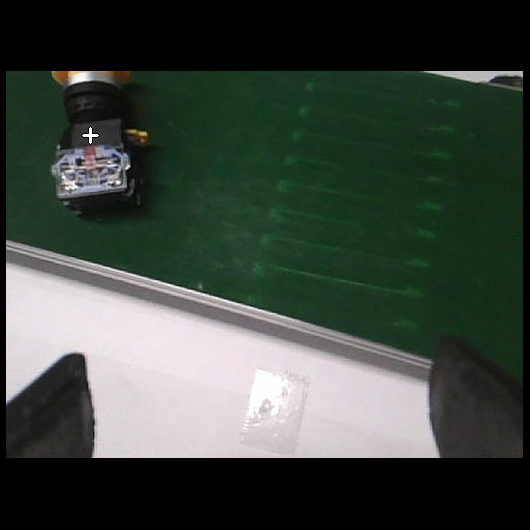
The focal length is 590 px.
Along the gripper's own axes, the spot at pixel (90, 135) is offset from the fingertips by 8.6 cm to the left, 1.0 cm up and 19.6 cm forward.
